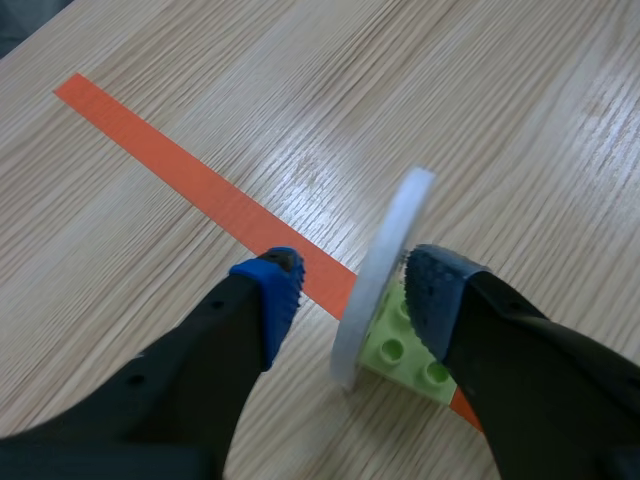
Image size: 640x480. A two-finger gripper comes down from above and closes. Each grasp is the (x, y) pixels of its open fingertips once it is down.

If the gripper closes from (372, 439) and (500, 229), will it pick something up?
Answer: No

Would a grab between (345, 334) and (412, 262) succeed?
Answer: No

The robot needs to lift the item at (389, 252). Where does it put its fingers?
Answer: [[335, 277], [427, 319]]

